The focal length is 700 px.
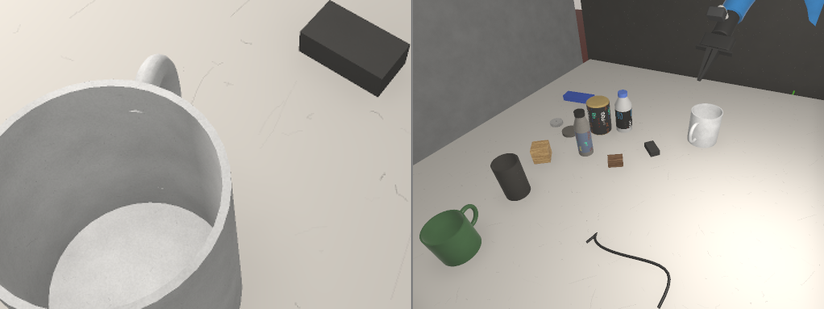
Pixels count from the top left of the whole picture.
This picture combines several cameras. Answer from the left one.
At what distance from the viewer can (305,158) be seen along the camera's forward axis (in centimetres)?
35.3

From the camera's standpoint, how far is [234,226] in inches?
10.10

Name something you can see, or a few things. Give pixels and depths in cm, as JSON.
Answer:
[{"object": "block", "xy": [353, 48], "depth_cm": 36.4}, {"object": "mug", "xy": [109, 228], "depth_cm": 33.9}]

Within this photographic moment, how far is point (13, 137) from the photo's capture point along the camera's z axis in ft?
0.849

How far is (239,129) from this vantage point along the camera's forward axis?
364 millimetres

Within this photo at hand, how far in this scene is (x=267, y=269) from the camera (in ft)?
1.070

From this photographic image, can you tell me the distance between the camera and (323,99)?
36.9 centimetres

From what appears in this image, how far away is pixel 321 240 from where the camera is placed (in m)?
0.331
